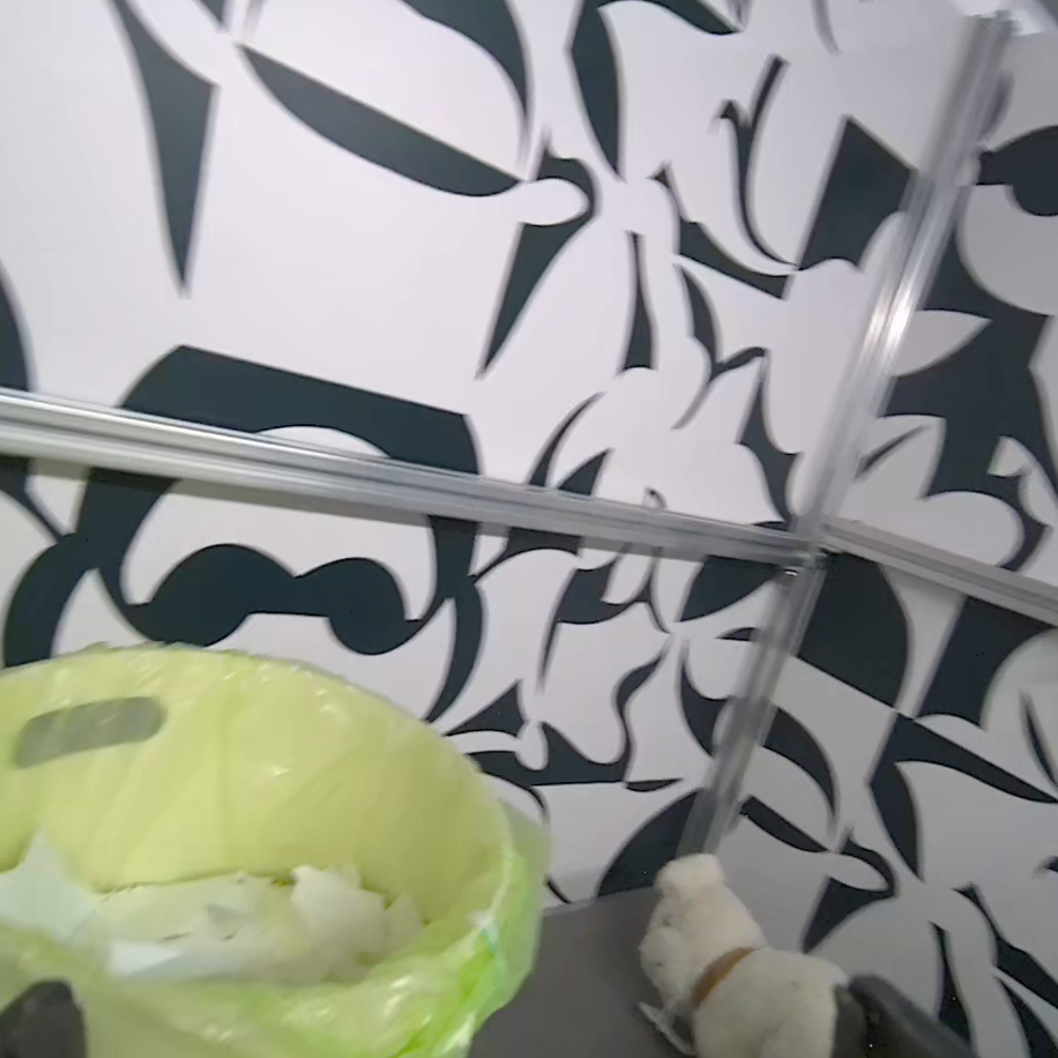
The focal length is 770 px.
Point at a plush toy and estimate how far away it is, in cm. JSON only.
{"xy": [757, 996], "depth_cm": 63.6}
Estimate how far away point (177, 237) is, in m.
0.476
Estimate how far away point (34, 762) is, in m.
0.413
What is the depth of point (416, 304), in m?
0.582
